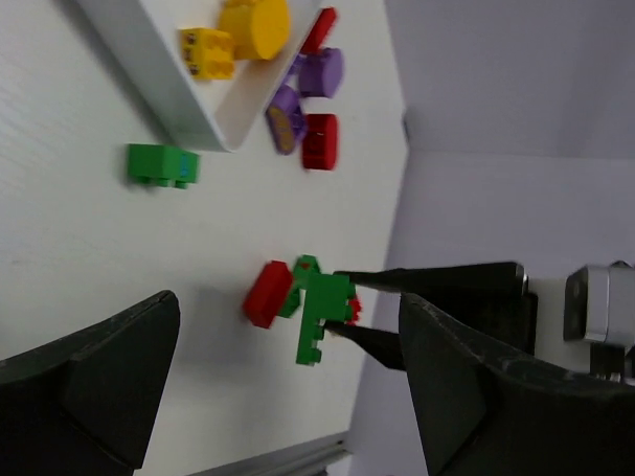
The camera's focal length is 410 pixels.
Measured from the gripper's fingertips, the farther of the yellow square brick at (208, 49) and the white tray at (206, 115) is the yellow square brick.
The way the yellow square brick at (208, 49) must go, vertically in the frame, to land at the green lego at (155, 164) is down.
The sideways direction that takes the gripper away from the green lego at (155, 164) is right.
